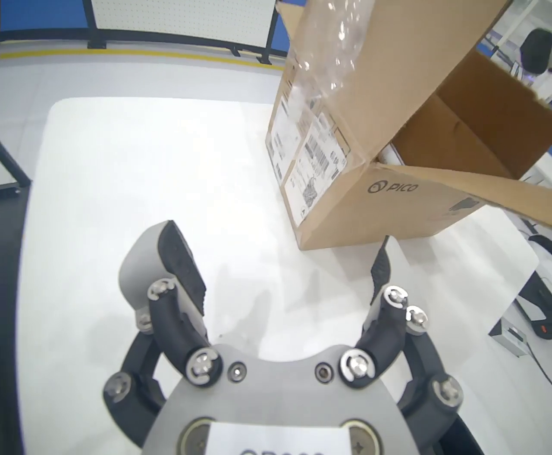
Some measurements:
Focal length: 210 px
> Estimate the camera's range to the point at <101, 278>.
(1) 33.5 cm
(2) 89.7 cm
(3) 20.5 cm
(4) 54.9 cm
3
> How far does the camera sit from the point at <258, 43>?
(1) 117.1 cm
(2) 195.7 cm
2
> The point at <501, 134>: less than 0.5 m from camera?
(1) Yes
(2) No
1
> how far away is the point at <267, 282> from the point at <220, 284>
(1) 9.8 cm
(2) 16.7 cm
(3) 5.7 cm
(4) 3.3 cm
3
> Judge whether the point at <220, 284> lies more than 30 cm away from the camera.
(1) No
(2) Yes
1
